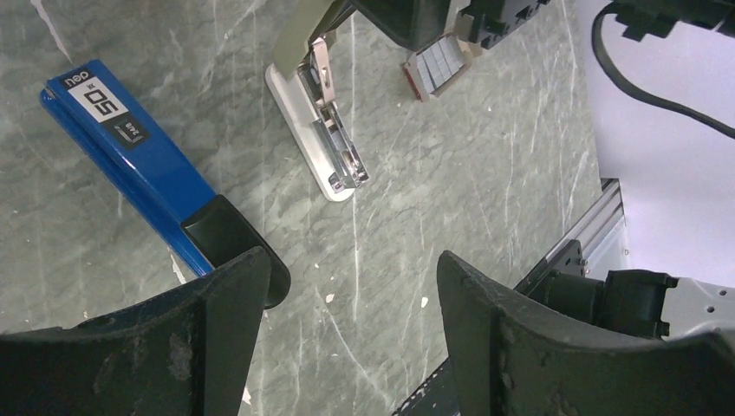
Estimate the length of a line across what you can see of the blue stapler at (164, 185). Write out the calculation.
Real size ≈ 14.2 cm
Edge pixels: (63, 75), (275, 305)
Apparent size = sqrt((275 - 63)^2 + (305 - 75)^2) = 313 px
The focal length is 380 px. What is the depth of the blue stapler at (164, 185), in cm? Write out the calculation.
Depth = focal length * real size / apparent size = 380 * 14.2 / 313 = 17.2 cm
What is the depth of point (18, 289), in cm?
17.9
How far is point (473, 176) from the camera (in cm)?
39.4
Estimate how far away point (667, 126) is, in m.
0.557
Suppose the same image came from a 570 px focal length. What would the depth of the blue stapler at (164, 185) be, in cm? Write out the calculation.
Depth = focal length * real size / apparent size = 570 * 14.2 / 313 = 25.9 cm
